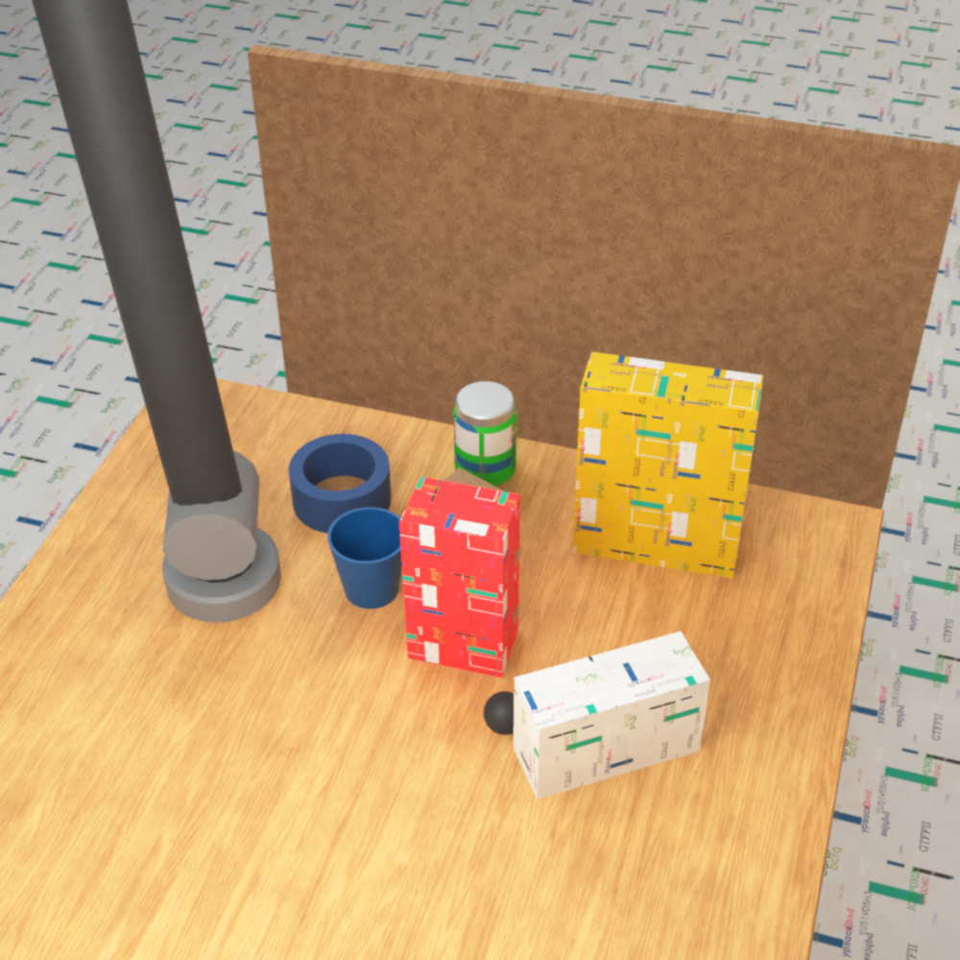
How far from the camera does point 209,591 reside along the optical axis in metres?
1.484

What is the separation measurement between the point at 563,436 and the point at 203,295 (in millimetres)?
1197

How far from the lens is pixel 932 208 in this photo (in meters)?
1.718

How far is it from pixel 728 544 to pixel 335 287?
0.773 m

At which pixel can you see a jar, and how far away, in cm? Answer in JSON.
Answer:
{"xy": [486, 432], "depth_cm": 158.6}

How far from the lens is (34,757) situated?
1.381 meters

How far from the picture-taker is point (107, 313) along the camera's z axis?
3009 mm

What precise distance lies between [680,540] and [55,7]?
773mm

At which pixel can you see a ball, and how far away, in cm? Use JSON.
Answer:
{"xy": [500, 712], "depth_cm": 137.1}

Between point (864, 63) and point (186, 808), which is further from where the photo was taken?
point (864, 63)

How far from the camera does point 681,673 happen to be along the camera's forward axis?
4.329 ft

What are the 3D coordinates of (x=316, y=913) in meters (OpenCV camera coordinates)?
(-0.135, 0.358, 1.262)

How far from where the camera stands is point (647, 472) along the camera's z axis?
147.3 cm

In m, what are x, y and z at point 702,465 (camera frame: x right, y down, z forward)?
(0.211, -0.014, 1.451)

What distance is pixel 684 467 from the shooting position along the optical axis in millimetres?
1458

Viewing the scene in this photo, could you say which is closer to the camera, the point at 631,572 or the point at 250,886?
the point at 250,886

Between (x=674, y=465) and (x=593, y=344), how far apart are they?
555mm

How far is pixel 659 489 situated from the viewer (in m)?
1.484

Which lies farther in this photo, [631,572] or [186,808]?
[631,572]
